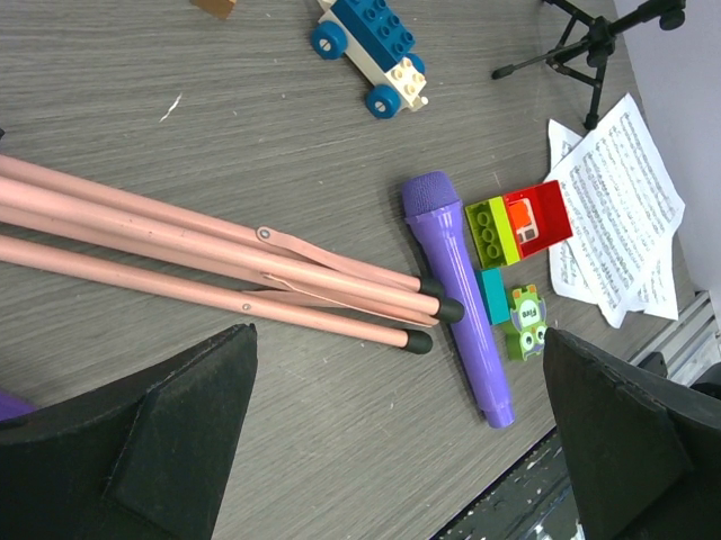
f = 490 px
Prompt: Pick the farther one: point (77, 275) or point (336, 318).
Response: point (336, 318)

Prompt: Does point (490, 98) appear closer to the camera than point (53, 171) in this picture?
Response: No.

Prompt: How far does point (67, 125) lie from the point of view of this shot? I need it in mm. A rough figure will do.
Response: 298

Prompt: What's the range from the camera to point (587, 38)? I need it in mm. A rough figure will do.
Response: 491

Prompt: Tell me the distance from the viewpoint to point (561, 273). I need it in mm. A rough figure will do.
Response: 529

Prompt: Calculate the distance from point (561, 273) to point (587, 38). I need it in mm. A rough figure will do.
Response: 252

